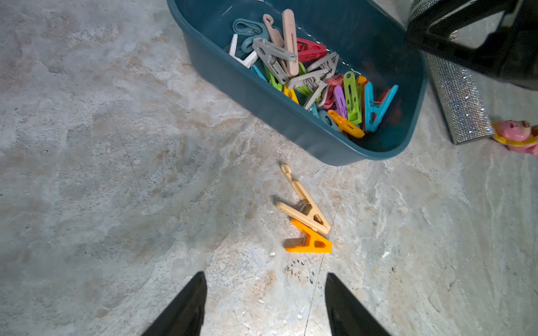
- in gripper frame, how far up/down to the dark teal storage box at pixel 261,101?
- 63 mm up.
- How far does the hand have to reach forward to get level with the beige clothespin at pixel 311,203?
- 92 mm.
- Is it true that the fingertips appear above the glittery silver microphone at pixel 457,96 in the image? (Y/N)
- N.
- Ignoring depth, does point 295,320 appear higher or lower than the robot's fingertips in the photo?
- Lower.
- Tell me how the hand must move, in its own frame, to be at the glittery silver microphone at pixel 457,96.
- 272 mm right / 56 mm up / 220 mm forward.
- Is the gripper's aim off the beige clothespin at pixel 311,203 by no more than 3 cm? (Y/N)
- N.
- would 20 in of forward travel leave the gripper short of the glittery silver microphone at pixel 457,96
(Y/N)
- N.
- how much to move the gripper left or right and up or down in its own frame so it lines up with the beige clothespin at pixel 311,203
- 46 mm right / 25 mm down.
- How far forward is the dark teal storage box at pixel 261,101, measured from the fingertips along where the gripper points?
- 115 mm.
